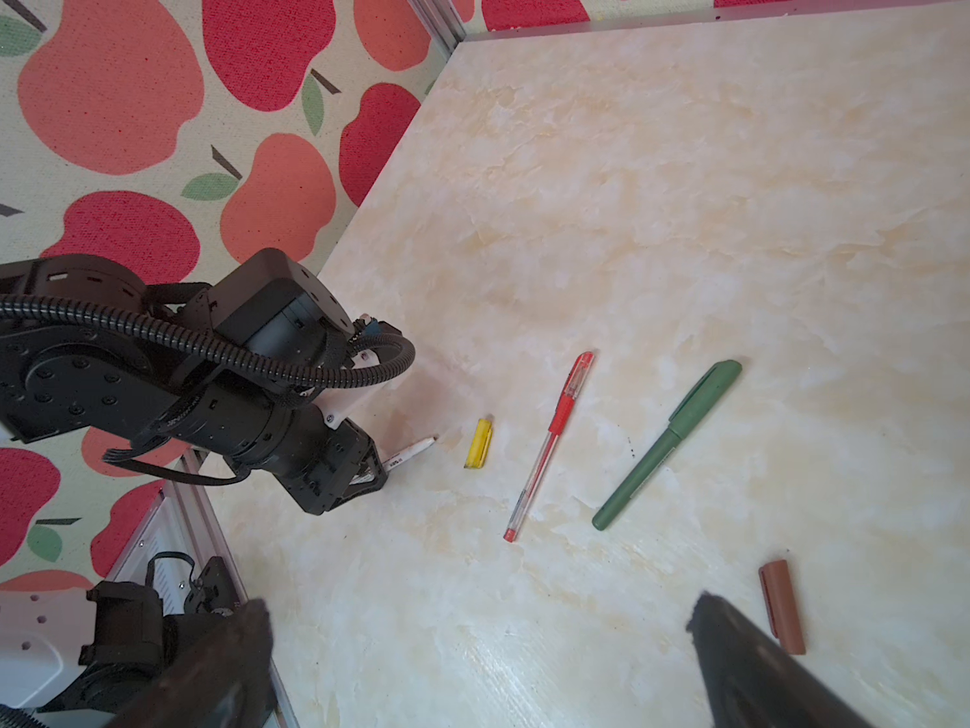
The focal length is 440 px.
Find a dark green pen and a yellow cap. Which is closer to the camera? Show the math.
Dark green pen: at (660, 451), depth ≈ 29.2 cm
Yellow cap: at (478, 443), depth ≈ 37.5 cm
Depths: 29.2 < 37.5
Answer: dark green pen
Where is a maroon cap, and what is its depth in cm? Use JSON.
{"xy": [782, 607], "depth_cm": 23.2}
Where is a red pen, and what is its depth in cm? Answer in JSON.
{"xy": [549, 440], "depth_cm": 34.5}
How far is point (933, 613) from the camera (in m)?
0.209
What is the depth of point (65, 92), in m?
0.452
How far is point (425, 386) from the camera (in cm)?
44.2
